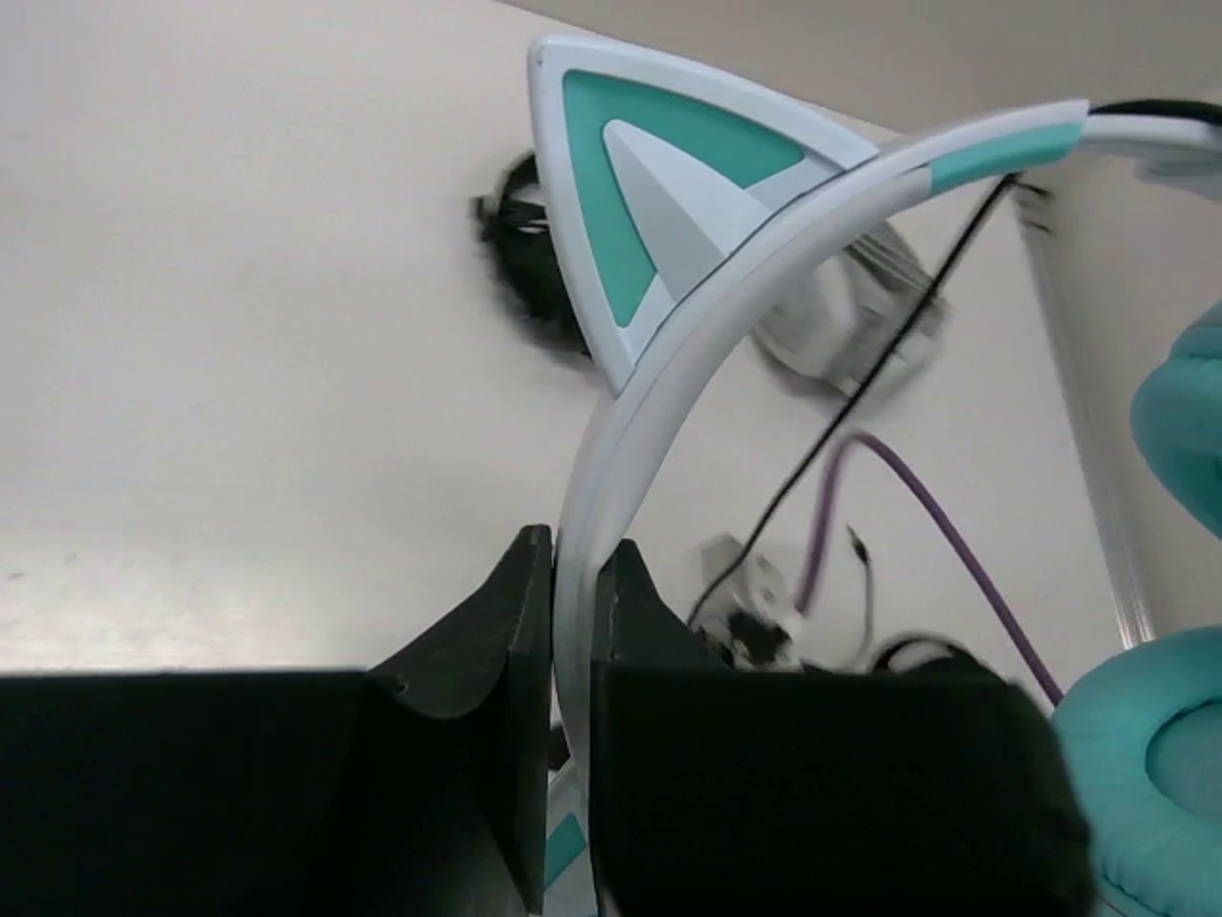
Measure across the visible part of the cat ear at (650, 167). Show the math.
Physical size ≈ 3.9 cm
Opposite edges: (536, 44), (729, 253)
Apparent size = √((729 − 536)² + (253 − 44)²) = 284 px
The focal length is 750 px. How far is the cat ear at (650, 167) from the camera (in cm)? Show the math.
Depth = focal length × physical size / apparent size = 750 × 3.9 / 284 = 10.3 cm
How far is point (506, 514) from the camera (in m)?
0.52
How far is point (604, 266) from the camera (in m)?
0.11
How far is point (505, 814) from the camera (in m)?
0.06
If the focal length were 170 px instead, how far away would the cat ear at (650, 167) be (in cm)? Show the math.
Depth = focal length × physical size / apparent size = 170 × 3.9 / 284 = 2.3 cm
